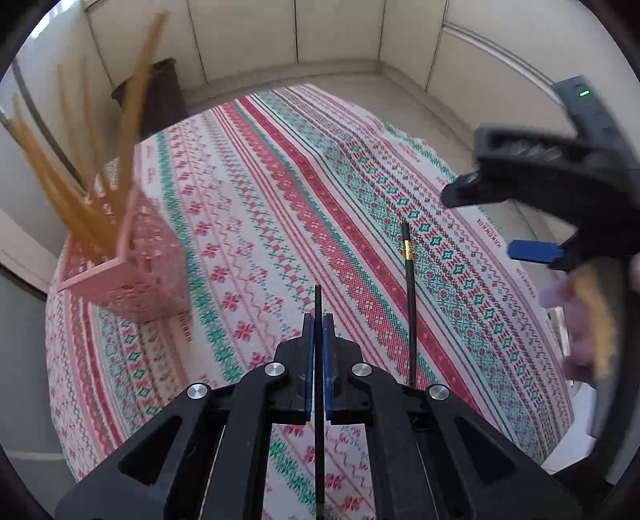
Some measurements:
Measured from the camera, the surface at <109, 275> is 115 millimeters away.
The straight-line distance between the surface at <307, 118> and the surface at <209, 349> is 294 millimeters.
In camera coordinates, the surface at <209, 349> has a depth of 171 millimeters.
The segment joining the surface at <457, 347> and the surface at <293, 248> has a length of 161 millimeters.
From the camera, the surface at <457, 347> is more distant than the surface at <271, 452> by 33 millimeters.
From the look of it, the surface at <487, 269> is 198 millimeters from the camera.
The scene depth at the surface at <307, 118> is 291 millimeters.
